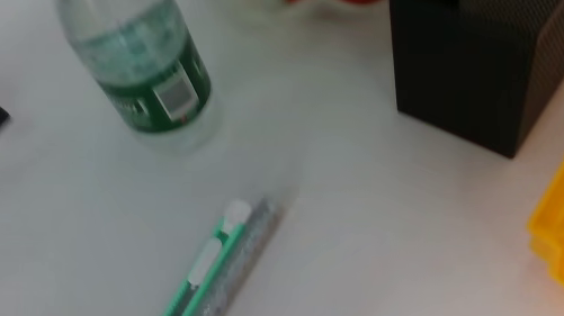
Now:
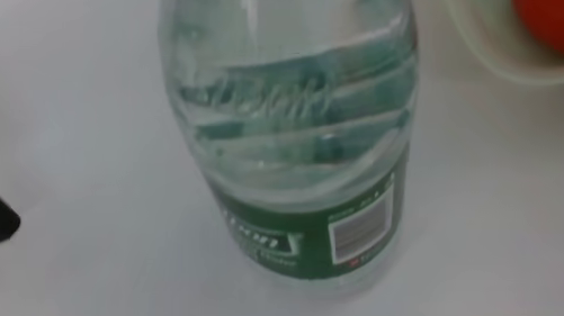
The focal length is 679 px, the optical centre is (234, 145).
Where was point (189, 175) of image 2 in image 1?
[108, 105]
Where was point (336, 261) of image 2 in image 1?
[171, 118]
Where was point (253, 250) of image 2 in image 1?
[130, 120]
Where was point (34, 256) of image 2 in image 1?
[24, 159]
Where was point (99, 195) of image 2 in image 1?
[58, 122]
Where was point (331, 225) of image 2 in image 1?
[155, 91]
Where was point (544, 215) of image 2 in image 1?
[292, 94]
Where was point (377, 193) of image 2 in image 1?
[172, 71]
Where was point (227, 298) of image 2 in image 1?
[131, 161]
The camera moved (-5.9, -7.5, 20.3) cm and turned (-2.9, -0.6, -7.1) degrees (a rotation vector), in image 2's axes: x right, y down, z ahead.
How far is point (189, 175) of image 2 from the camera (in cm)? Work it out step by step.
Same point in image 1: (108, 105)
Lens distortion: small
Without the rotation = (108, 105) rotated by (2.9, 0.6, 7.1) degrees = (123, 56)
Shift in y = 56 - 175 = -119 px
Pixels from centre = 56 - 145 = -89 px
Depth = (focal length * move down - pixels from centre * move ahead) / shift = (679 * (-7.5) - (-89) * 20.3) / (-119) = (-5092.5 - (-1806.7)) / (-119) = -3285.8 / (-119) = 27.6 cm
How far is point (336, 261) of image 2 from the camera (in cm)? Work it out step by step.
Same point in image 1: (171, 118)
Lens distortion: small
Without the rotation = (171, 118) rotated by (2.9, 0.6, 7.1) degrees = (184, 76)
Shift in y = 76 - 261 = -185 px
Pixels from centre = 76 - 145 = -69 px
Depth = (focal length * move down - pixels from centre * move ahead) / shift = (679 * (-7.5) - (-69) * 20.3) / (-185) = (-5092.5 - (-1400.7)) / (-185) = -3691.8 / (-185) = 20.0 cm
